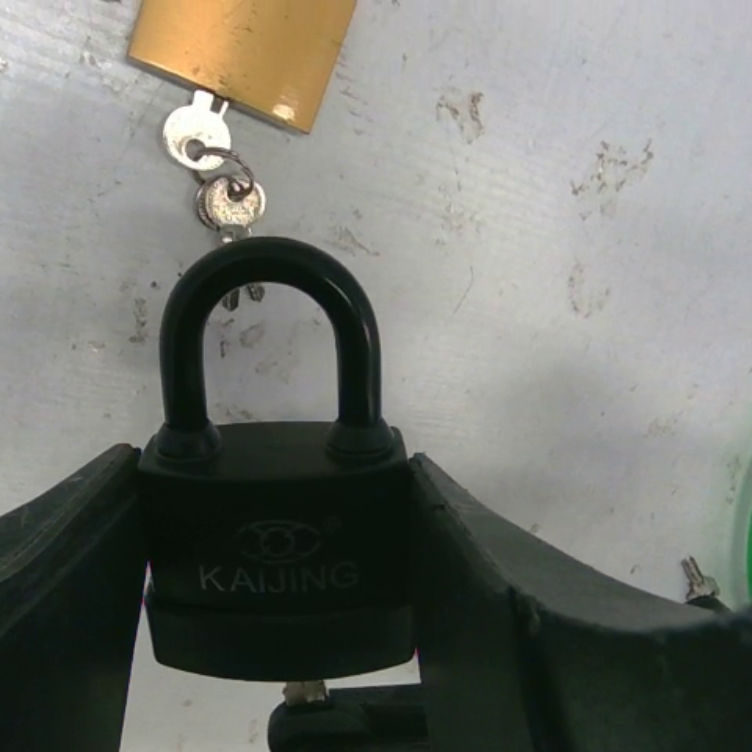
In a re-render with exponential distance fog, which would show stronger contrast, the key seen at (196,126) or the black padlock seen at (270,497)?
The black padlock.
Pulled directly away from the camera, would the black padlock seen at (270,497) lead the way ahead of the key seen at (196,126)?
No.
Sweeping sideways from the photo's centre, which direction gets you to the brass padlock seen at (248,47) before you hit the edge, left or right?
Left.
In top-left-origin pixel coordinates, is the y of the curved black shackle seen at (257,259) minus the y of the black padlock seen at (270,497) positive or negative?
Negative.
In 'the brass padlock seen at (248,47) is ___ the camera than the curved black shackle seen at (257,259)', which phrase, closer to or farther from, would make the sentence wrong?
Closer to.
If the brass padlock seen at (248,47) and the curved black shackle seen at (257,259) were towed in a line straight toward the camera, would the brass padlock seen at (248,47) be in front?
No.
